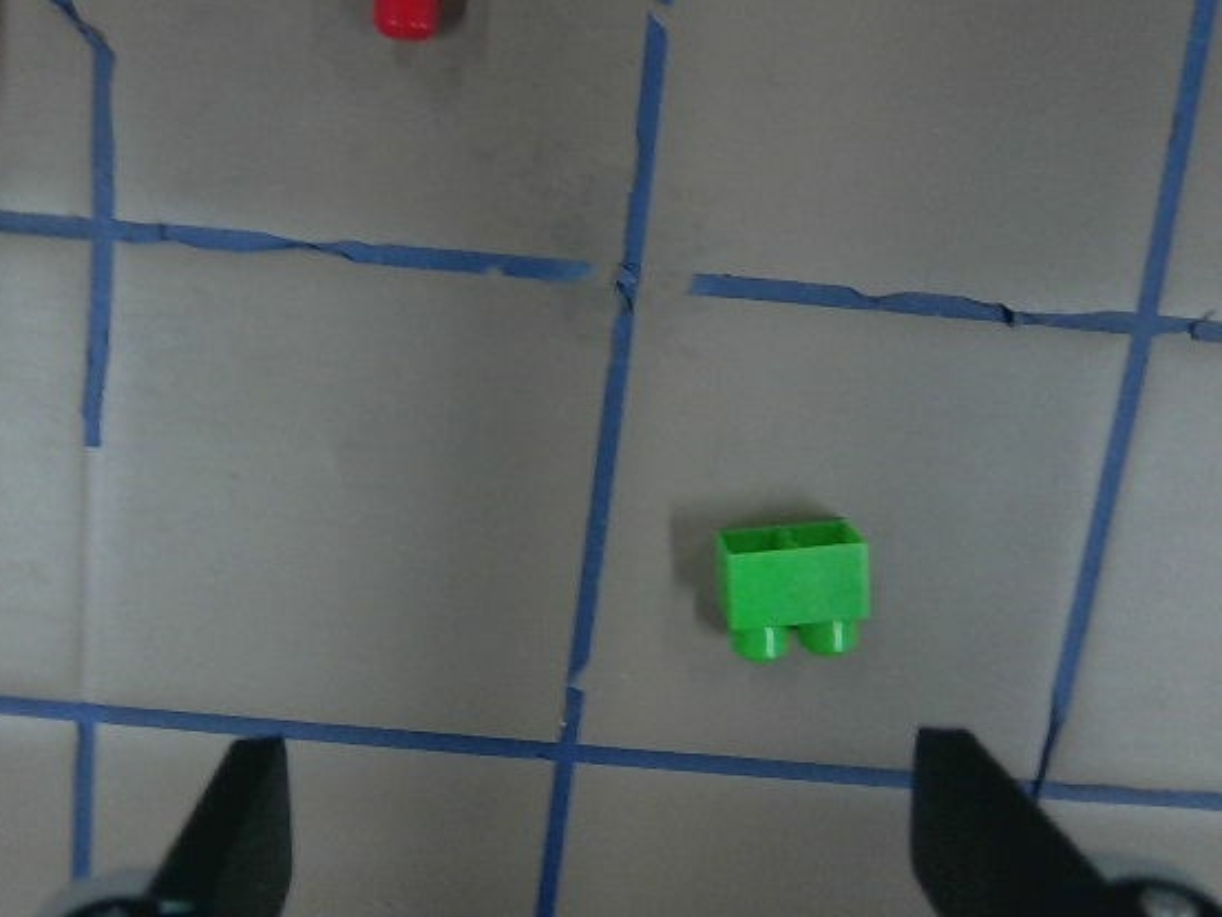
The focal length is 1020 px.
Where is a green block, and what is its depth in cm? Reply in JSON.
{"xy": [796, 575], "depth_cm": 46.0}
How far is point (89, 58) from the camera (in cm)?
44.7
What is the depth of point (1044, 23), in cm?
44.6
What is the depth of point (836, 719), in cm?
50.9
